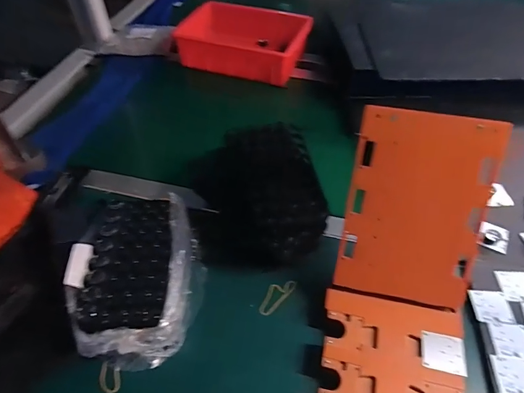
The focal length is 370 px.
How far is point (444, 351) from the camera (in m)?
0.46
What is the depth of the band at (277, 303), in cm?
54.2
